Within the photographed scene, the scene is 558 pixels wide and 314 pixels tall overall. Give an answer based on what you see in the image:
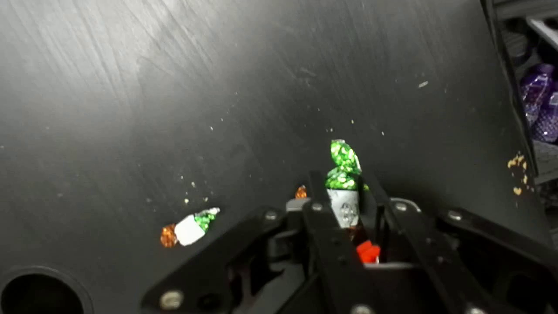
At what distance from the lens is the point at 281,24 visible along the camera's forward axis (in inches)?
9.15

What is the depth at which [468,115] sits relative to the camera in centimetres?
25.3

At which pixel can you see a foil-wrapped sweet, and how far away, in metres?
(342, 204), 0.153 metres

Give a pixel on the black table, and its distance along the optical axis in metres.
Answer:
[244,87], 0.243 metres

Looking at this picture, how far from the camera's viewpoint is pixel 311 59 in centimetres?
23.9

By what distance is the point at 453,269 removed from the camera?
0.085 meters

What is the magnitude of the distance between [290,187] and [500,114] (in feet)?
0.577

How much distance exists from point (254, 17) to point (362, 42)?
81mm

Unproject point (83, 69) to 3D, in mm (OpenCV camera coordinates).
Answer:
(-146, -66, 236)

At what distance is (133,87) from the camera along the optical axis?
0.790 ft

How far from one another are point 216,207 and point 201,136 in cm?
6.2

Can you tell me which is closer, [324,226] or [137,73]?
[324,226]

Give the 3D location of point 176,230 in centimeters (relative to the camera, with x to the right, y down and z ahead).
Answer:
(-8.8, 6.1, 26.8)

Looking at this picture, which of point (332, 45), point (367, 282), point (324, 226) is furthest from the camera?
point (332, 45)

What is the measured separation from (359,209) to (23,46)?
258 mm

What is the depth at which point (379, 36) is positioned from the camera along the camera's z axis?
0.776 feet

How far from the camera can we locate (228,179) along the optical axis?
0.263 m

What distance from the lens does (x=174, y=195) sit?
26.5cm

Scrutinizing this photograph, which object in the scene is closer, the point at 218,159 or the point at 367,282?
the point at 367,282
